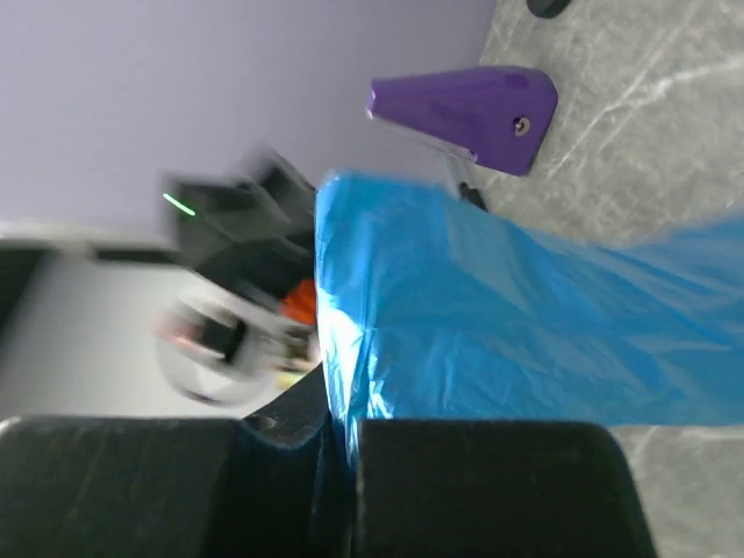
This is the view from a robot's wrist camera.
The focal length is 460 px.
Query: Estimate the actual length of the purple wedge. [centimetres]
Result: About 19.9 cm
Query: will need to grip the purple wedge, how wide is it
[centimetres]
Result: About 9.5 cm
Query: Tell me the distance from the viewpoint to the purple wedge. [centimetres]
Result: About 50.5 cm
